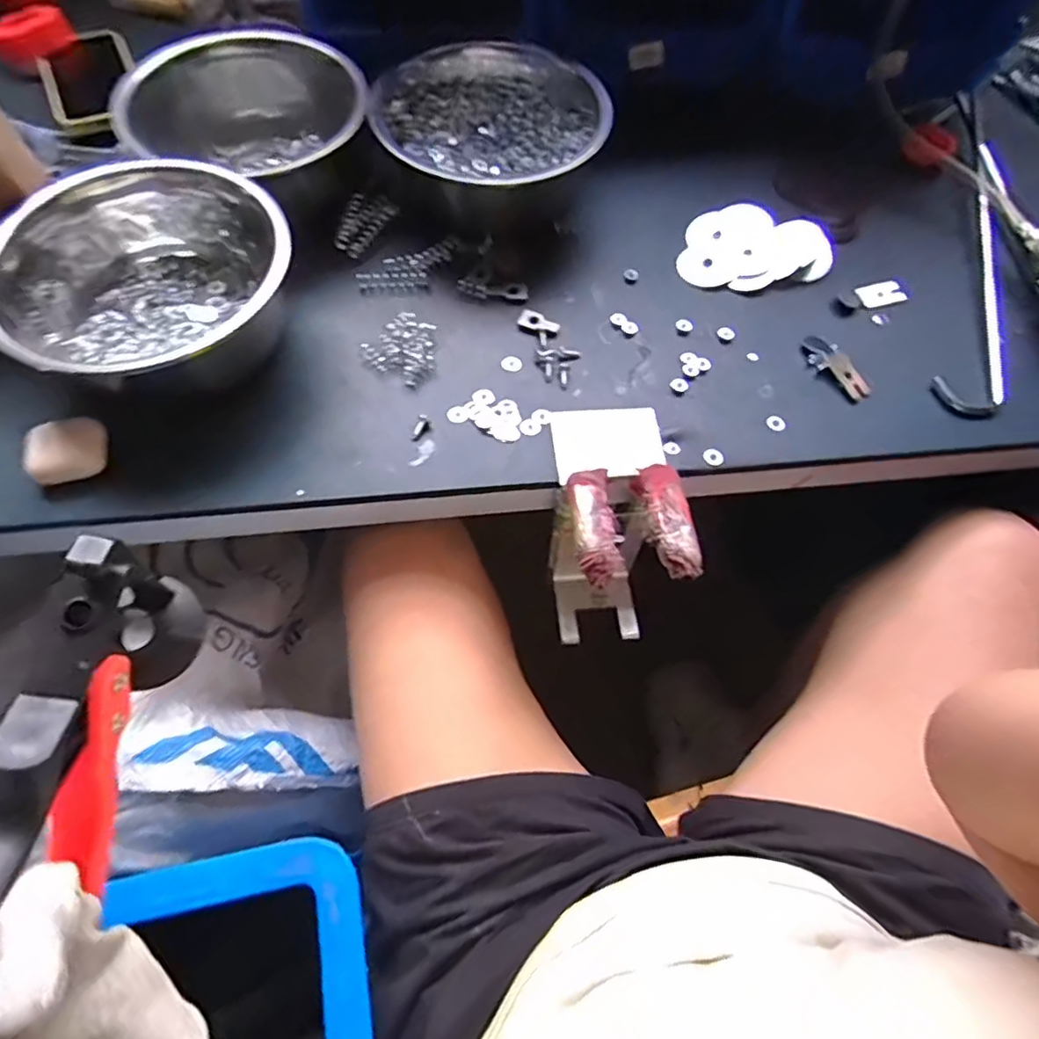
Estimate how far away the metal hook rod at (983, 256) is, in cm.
50.8
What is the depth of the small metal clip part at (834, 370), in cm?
45.7
